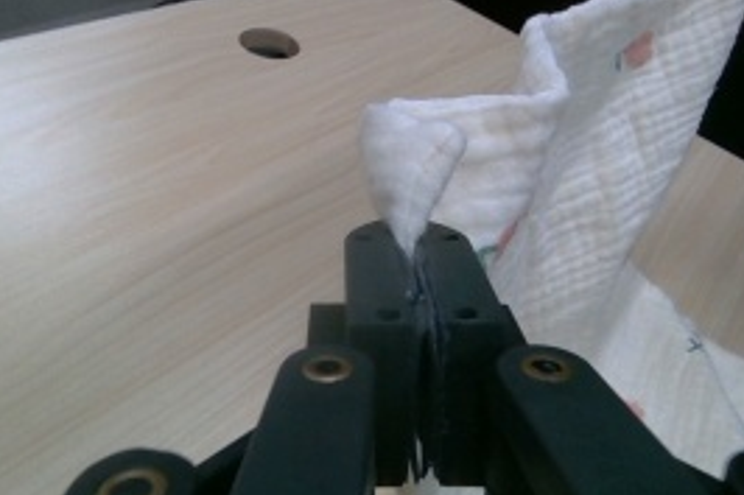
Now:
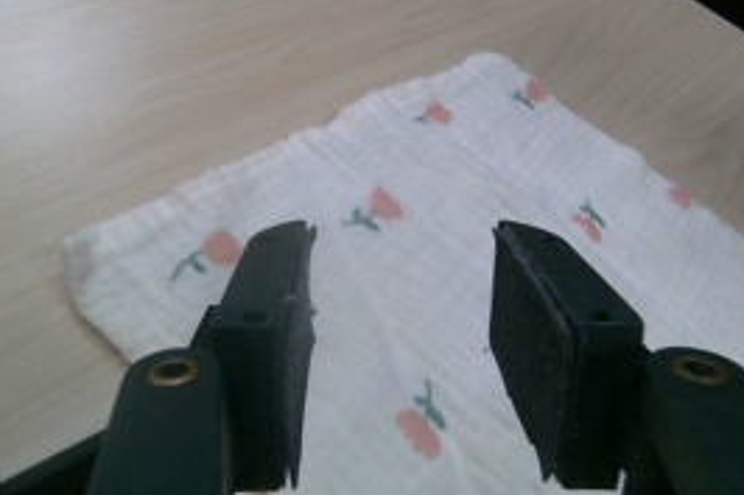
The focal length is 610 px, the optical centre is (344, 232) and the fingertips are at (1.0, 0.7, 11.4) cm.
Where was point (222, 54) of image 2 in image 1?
[159, 160]
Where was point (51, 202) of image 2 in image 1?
[14, 300]
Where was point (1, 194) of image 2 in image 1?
out of view
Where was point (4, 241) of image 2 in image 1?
out of view
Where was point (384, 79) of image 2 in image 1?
[299, 169]
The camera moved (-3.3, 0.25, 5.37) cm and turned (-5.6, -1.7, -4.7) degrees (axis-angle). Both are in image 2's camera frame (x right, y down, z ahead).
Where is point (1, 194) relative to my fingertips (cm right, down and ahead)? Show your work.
Match in image 1: out of view, so can't triangulate
Depth ≈ 22.2 cm
Right of the camera = (x - centre x) × depth / focal length = (1 - 344) × 22.2 / 610 = -12.5 cm
Down from the camera = (y - centre y) × depth / focal length = (194 - 232) × 22.2 / 610 = -1.4 cm
Offset = (right, down, depth) - fingertips = (-12.5, -1.4, 22.2) - (1.0, 0.7, 11.4) = (-13.5, -2.1, 10.8) cm
Between the fingers? no
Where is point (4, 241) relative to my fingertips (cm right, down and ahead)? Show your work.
Match in image 1: out of view, so can't triangulate
Depth ≈ 21.1 cm
Right of the camera = (x - centre x) × depth / focal length = (4 - 344) × 21.1 / 610 = -11.8 cm
Down from the camera = (y - centre y) × depth / focal length = (241 - 232) × 21.1 / 610 = 0.3 cm
Offset = (right, down, depth) - fingertips = (-11.8, 0.3, 21.1) - (1.0, 0.7, 11.4) = (-12.8, -0.4, 9.7) cm
Between the fingers? no
